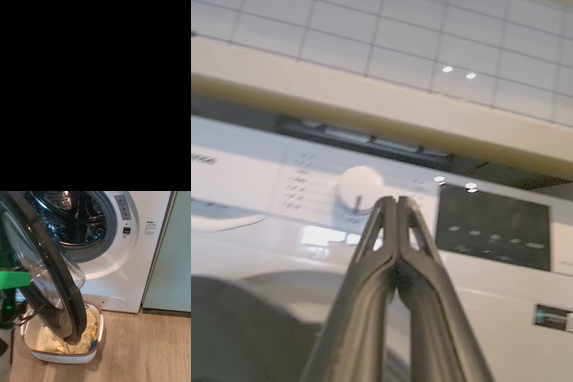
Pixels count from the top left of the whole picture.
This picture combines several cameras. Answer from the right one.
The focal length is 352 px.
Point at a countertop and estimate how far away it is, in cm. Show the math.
Pixel: (368, 106)
Edge pixels: (391, 137), (403, 87)
Span in the image = sqrt((403 - 391)^2 + (137 - 87)^2) = 51 px
Real span ≈ 5.8 cm
Distance from the camera = focal length * real span / span in the image = 352 * 5.8 / 51 = 40.0 cm
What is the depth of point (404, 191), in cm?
39.9
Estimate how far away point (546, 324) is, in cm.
38.3
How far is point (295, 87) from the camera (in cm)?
37.7
